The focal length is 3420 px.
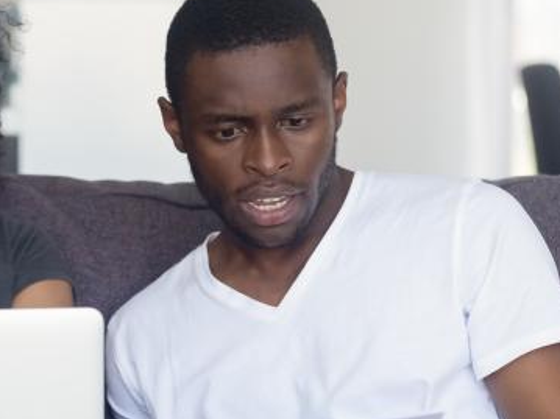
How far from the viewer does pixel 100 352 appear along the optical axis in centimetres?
289

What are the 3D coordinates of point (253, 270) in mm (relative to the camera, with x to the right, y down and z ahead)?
(-29, 67, 3774)

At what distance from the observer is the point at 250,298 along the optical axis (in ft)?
12.2

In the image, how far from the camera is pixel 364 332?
355 cm

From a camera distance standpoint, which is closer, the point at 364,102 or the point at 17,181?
the point at 17,181

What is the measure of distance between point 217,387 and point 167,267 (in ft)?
1.54

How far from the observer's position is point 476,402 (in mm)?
3513

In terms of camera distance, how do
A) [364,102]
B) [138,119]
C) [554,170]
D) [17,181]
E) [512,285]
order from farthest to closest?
1. [364,102]
2. [554,170]
3. [138,119]
4. [17,181]
5. [512,285]

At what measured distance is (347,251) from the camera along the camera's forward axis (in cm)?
367

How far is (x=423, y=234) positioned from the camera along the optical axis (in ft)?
11.9

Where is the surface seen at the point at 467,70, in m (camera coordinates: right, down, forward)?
(0.59, -0.44, 10.78)

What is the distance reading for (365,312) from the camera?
11.7ft

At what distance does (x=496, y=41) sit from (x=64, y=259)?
6771 millimetres

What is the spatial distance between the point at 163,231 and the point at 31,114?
218cm

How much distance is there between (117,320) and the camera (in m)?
3.90

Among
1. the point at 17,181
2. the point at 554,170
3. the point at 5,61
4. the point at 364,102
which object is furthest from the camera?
the point at 364,102

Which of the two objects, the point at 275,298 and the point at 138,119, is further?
the point at 138,119

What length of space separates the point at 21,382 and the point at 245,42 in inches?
35.2

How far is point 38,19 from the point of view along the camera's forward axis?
6.49 metres

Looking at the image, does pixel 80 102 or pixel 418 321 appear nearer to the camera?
pixel 418 321

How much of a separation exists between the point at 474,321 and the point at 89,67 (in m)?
2.99

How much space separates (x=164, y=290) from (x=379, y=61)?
22.8ft

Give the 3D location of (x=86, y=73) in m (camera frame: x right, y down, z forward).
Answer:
(-0.36, -0.25, 6.40)
